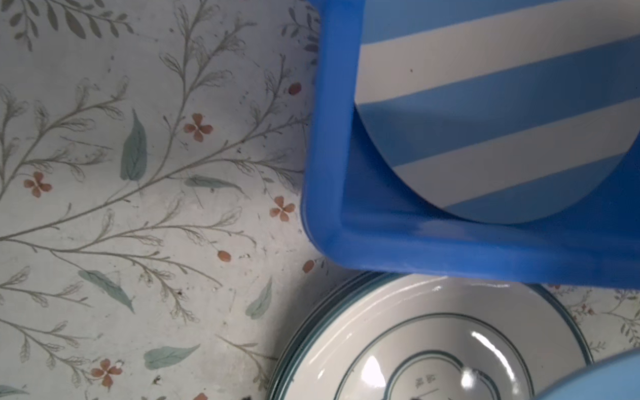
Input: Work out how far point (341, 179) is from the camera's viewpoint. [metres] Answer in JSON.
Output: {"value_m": 0.108}
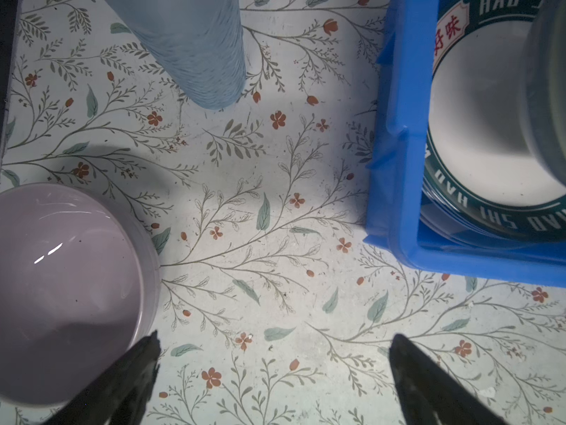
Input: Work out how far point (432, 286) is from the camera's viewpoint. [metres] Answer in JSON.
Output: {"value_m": 0.241}
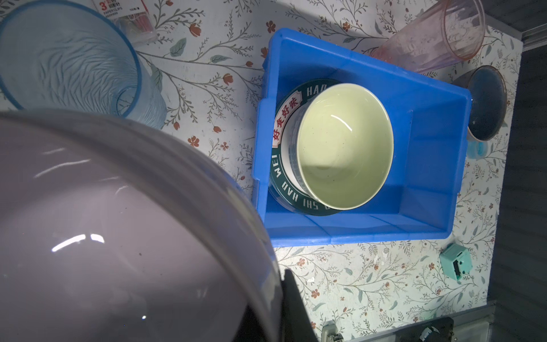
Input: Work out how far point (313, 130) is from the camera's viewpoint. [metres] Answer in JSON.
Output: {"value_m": 0.300}
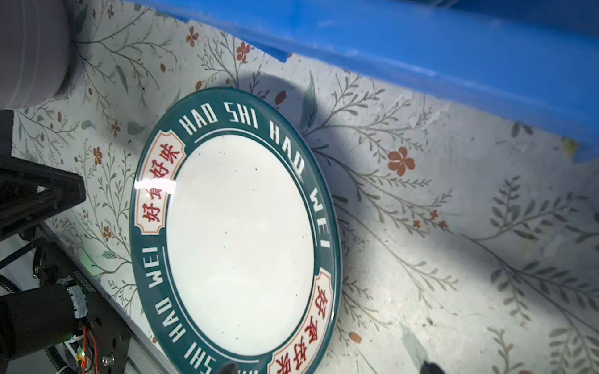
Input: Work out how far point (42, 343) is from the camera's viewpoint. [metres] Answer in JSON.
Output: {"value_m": 0.330}
